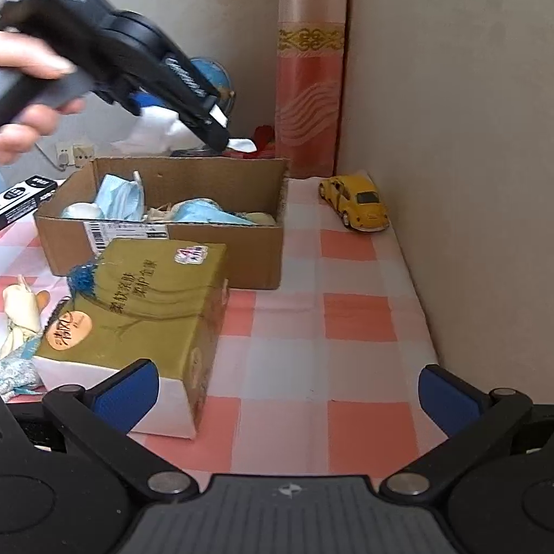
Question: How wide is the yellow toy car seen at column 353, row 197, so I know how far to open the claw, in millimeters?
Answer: Probably around 50 millimeters.

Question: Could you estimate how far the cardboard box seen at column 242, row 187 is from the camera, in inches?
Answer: About 16.8 inches.

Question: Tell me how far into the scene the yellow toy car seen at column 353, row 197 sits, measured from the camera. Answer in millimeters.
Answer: 431 millimeters.

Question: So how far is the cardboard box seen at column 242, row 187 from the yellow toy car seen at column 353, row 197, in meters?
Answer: It's about 0.120 meters.

